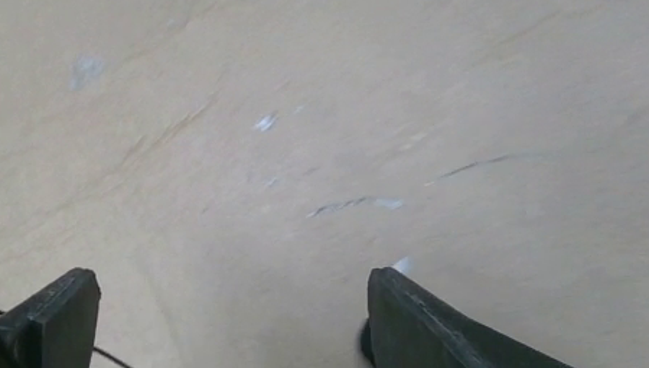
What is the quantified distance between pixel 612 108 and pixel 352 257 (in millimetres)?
93

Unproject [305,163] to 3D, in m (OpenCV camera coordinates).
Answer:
(-0.007, -0.007, 0.220)

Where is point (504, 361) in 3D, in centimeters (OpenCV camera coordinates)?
(2.5, 2.5, 9.2)

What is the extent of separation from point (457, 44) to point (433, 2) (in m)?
0.020

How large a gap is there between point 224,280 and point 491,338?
4.82 inches

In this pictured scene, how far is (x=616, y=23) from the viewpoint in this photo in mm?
221

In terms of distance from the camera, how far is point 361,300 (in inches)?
7.83

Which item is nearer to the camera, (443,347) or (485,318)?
(443,347)

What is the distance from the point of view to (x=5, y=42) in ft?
0.877

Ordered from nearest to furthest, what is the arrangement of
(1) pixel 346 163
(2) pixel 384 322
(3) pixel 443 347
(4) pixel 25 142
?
(3) pixel 443 347 < (2) pixel 384 322 < (1) pixel 346 163 < (4) pixel 25 142

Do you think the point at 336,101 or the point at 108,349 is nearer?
the point at 108,349

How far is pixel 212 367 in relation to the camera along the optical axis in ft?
0.650

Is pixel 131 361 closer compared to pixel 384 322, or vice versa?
pixel 384 322

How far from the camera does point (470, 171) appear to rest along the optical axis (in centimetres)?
21.0

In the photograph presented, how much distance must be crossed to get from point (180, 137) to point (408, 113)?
0.083 metres

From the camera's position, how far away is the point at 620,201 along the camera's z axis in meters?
0.198

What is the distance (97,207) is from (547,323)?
15.7 centimetres

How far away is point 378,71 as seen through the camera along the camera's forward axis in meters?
0.229

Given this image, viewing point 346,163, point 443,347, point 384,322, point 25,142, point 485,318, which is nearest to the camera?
point 443,347

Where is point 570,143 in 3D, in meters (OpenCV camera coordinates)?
(0.076, -0.012, 0.208)

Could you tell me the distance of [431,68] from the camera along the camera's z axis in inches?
8.88

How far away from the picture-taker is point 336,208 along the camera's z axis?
0.695 ft

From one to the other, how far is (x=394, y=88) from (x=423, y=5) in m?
0.035
